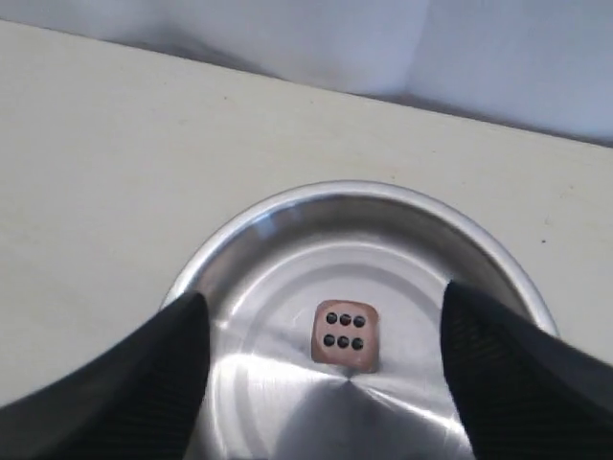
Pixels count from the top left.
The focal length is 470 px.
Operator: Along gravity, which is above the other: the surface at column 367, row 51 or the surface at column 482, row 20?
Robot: The one that's higher is the surface at column 482, row 20.
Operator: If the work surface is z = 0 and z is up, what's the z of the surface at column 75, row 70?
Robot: Measured up from the work surface, the surface at column 75, row 70 is at 0.0 centimetres.
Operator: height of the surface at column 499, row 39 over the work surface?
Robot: The surface at column 499, row 39 is 6.5 centimetres above the work surface.
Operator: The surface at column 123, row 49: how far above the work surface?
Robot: The surface at column 123, row 49 is 0.0 centimetres above the work surface.
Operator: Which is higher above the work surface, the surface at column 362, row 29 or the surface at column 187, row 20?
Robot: The one that's higher is the surface at column 362, row 29.
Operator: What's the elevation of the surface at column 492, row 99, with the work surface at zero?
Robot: The surface at column 492, row 99 is 1.5 centimetres above the work surface.
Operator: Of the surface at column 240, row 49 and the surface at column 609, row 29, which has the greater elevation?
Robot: The one that's higher is the surface at column 609, row 29.
